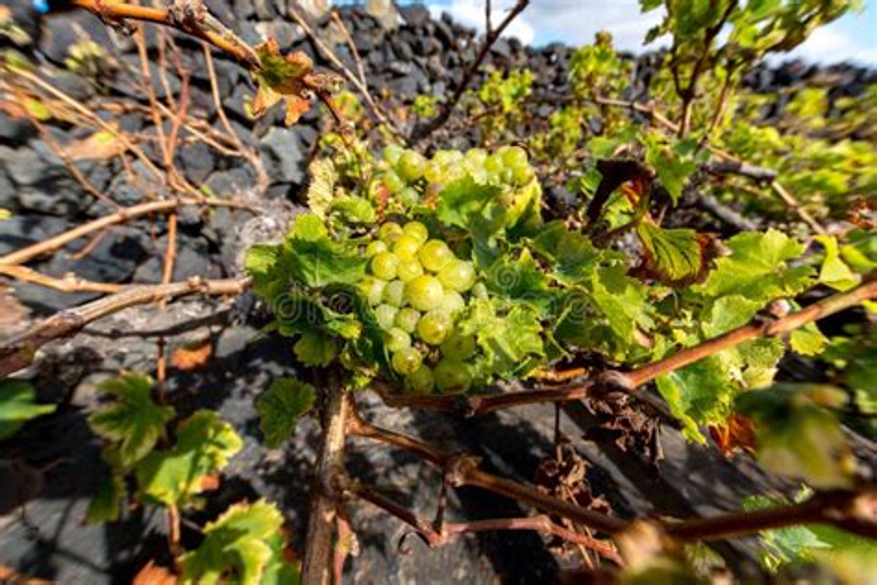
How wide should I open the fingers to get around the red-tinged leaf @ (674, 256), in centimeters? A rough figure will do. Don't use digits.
Six centimetres
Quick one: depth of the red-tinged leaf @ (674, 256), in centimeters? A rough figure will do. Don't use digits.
Forty-eight centimetres
